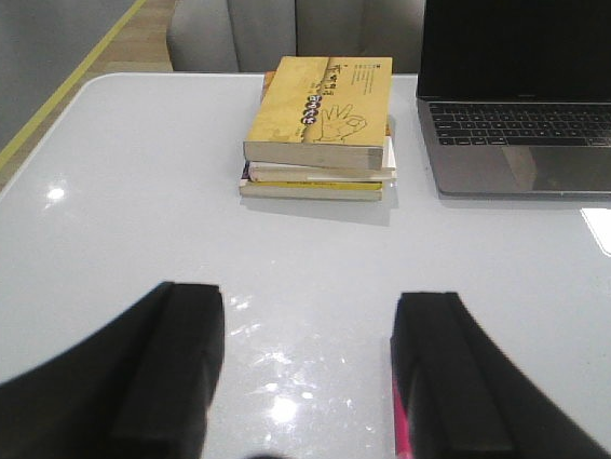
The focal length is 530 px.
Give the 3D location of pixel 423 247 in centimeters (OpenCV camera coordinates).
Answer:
(11.4, 1.8, 51.0)

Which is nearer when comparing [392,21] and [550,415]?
[550,415]

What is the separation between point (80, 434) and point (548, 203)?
56.5cm

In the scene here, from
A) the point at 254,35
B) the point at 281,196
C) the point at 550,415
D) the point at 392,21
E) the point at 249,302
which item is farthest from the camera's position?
the point at 254,35

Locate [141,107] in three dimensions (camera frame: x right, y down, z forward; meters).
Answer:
(-0.223, -0.167, 0.721)

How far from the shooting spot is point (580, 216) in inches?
21.27

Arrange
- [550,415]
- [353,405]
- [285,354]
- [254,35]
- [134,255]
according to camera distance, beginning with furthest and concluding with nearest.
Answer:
[254,35] > [134,255] > [285,354] > [353,405] > [550,415]

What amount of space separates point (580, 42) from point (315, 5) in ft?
1.682

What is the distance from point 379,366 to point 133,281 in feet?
0.758

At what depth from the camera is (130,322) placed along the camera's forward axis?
9.5 centimetres

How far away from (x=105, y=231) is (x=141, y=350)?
0.475 metres

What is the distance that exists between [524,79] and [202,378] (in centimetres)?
71.2

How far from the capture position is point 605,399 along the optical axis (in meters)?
0.390

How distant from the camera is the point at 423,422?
0.282 feet

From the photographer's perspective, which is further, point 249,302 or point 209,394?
point 249,302

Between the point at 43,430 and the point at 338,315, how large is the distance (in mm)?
393

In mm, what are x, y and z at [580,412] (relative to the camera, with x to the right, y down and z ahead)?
(195, 129, 384)

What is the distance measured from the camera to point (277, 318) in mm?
450

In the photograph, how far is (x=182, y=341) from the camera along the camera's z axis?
0.316ft

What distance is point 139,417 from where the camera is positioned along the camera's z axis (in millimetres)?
80

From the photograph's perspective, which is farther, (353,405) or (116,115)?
(116,115)

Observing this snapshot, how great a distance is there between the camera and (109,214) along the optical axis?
21.82 inches

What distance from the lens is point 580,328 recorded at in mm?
437
